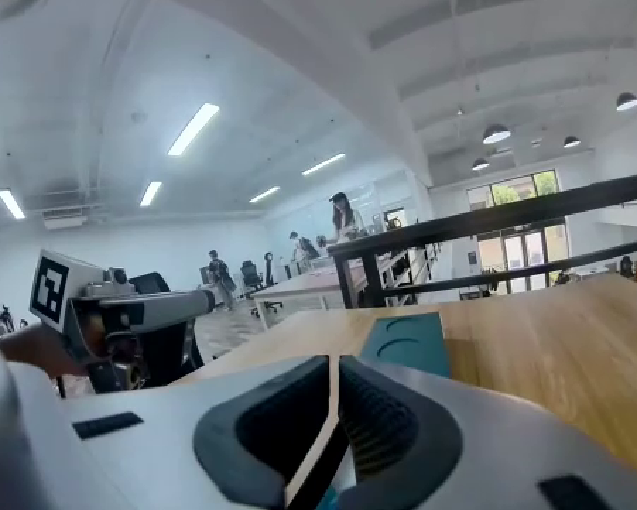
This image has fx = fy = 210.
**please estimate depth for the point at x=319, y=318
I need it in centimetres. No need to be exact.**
Maybe 84 centimeters.

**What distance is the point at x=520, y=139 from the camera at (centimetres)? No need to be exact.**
It's roughly 442 centimeters from the lens.

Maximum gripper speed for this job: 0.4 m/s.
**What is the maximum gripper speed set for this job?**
The maximum gripper speed is 0.4 m/s.

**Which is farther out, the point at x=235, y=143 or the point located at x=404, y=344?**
It's the point at x=235, y=143.

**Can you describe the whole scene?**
A gripper with dark jaws is held over a wooden table that has a flat teal object on it, and another device with a black and white square marker is at the left. A black railing runs along the right side of the table. Behind it is a large white room with ceiling lights, desks, office chairs, a few people and tall glass doors.

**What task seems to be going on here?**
The gripper may be about to handle the teal object on the table, but the photo alone doesn't make the task certain.

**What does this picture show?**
It shows a gripper's view over a wooden table with a flat teal object on it, in a large bright room with a few people in the background.

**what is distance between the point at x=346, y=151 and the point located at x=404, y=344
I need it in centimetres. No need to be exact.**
It's about 637 centimeters.

